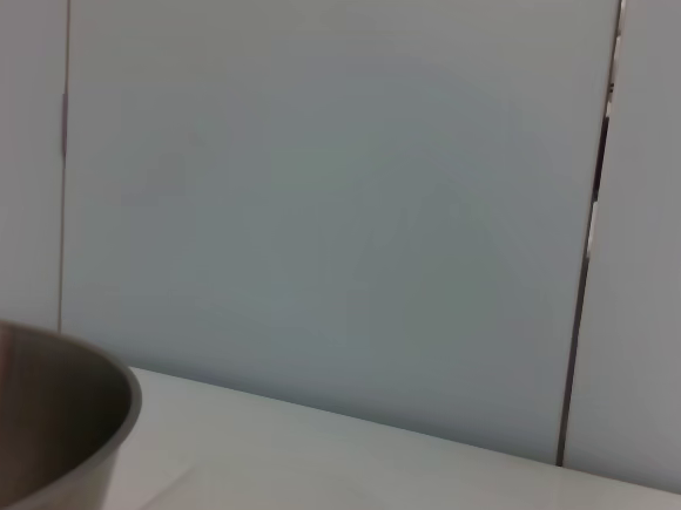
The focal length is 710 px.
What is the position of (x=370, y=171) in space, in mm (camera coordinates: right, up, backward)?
(20, 56, -475)

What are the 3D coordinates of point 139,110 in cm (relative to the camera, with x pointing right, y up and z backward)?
(-15.2, 10.9, -54.4)

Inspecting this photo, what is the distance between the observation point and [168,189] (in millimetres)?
542

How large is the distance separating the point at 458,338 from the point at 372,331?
0.198ft

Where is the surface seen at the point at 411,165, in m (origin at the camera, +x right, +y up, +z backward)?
(0.046, 0.058, -0.464)

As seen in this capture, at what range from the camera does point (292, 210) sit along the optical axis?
50.2 cm

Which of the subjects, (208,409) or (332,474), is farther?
(208,409)

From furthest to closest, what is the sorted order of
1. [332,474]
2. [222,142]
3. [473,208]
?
[222,142]
[473,208]
[332,474]

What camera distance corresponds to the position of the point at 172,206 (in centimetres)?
54.3

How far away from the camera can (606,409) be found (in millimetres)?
437

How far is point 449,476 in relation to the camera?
1.337 feet

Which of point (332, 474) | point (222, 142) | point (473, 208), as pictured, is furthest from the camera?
point (222, 142)

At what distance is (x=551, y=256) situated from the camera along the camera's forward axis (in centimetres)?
43.7

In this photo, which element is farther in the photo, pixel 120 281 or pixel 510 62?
pixel 120 281

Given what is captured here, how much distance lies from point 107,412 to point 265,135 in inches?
11.68

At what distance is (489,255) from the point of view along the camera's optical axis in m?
0.452

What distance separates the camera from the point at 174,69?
527mm

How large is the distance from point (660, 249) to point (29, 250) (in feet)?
1.592

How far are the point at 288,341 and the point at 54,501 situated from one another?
1.153 ft

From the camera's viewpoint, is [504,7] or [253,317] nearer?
[504,7]

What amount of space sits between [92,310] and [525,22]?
0.397 m

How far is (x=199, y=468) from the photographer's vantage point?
385mm

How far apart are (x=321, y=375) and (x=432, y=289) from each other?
10.7 centimetres
